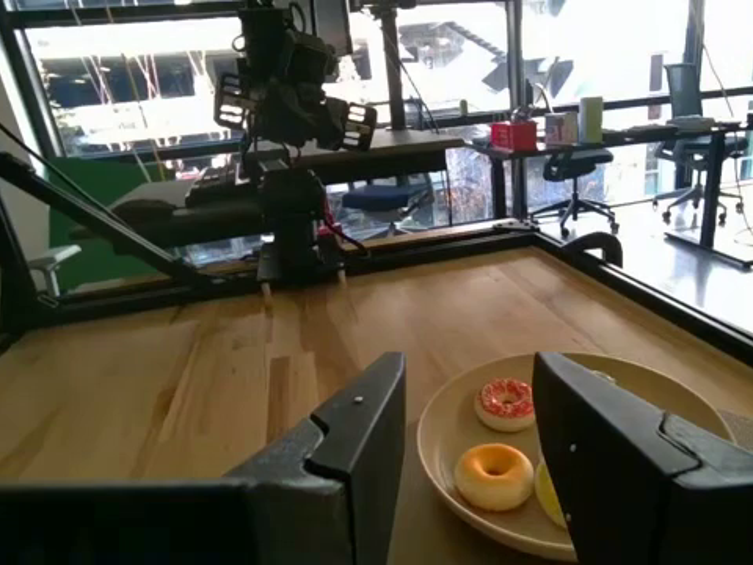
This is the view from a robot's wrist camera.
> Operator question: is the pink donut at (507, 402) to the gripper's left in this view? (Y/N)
N.
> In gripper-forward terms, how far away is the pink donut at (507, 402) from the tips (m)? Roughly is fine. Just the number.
0.23
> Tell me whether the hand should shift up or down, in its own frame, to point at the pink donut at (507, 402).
down
